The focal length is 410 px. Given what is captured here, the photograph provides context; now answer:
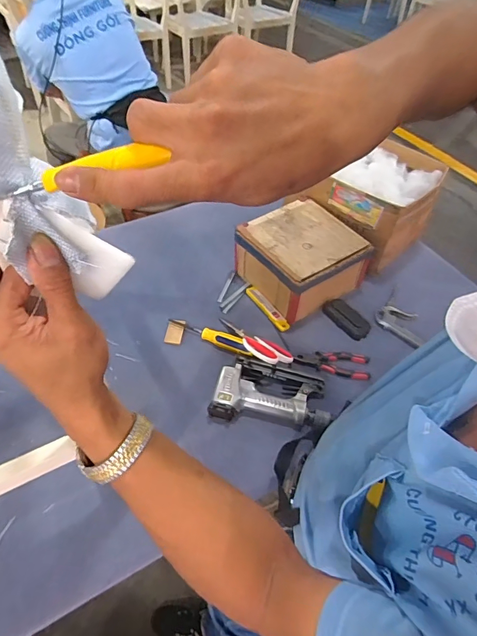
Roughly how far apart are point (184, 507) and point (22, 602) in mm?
432

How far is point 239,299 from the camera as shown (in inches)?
36.58

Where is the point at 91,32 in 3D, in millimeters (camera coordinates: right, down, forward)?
(-537, -1044, 1484)

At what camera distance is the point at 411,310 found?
0.921 meters

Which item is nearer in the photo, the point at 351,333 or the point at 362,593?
the point at 362,593

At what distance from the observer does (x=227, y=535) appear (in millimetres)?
323

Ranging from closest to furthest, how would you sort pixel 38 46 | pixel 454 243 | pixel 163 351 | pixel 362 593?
pixel 362 593, pixel 163 351, pixel 38 46, pixel 454 243

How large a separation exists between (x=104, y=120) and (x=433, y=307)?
1.429 metres

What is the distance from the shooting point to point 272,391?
78.0 centimetres

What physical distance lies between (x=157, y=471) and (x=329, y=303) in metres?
0.661

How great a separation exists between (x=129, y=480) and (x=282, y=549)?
14.5 cm

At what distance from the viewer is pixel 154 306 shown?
894 mm

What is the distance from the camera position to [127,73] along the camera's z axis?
5.164 feet

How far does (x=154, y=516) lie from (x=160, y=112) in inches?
10.77

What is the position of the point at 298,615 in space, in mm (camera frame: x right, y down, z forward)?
(41, 207, 283)

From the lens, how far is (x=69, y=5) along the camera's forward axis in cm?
145.4

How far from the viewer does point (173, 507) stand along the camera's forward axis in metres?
0.310

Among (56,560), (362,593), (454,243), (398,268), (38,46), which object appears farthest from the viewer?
(454,243)

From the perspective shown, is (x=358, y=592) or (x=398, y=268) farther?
(x=398, y=268)

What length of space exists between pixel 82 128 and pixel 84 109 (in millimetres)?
175

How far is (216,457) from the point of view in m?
0.701

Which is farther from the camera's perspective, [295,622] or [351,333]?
[351,333]

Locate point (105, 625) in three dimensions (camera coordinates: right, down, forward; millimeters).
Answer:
(-368, 851, 1124)
